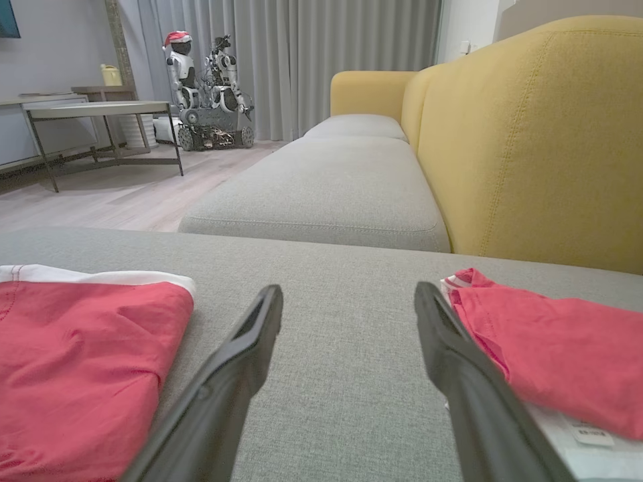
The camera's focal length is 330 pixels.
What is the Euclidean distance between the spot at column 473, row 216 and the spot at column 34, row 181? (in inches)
Approx. 110.2 inches.
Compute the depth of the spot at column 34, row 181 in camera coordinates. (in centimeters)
Approx. 230.1 centimeters.
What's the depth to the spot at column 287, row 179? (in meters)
Approx. 0.783 meters.
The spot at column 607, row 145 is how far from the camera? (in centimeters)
Approx. 43.6 centimeters.
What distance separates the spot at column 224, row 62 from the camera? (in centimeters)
Approx. 323.3 centimeters.
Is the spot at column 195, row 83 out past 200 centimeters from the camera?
Yes.
